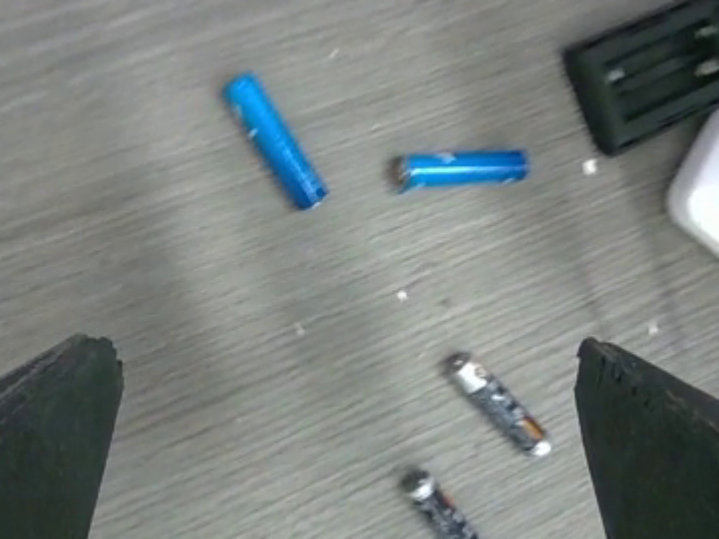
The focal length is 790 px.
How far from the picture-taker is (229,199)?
23.3 centimetres

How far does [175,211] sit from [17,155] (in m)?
0.04

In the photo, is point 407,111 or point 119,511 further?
point 407,111

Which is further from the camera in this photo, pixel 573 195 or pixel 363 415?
pixel 573 195

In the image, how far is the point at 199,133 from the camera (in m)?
0.23

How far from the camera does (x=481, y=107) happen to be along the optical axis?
256 mm

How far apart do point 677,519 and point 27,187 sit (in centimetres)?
18.4

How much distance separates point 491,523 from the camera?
0.26m

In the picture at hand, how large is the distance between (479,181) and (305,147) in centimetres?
5.6

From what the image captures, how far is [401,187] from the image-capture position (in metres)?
0.25

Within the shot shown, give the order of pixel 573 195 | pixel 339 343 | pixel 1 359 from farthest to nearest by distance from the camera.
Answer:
pixel 573 195
pixel 339 343
pixel 1 359

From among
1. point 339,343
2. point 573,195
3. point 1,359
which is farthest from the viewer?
point 573,195

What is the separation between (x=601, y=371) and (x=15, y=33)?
0.588 feet

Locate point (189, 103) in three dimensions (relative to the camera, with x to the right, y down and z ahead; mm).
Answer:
(-50, -49, 230)

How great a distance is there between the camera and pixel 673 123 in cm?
26.6

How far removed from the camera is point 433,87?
0.825 feet

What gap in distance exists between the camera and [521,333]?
0.26 meters

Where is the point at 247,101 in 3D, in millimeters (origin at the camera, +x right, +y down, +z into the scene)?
(-32, -48, 226)

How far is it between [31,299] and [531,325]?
15.5cm

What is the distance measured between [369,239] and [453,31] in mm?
73

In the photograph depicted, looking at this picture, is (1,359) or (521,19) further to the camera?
(521,19)

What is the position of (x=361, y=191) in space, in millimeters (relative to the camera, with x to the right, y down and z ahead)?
(1, -24, 245)

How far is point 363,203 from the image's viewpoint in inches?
9.65
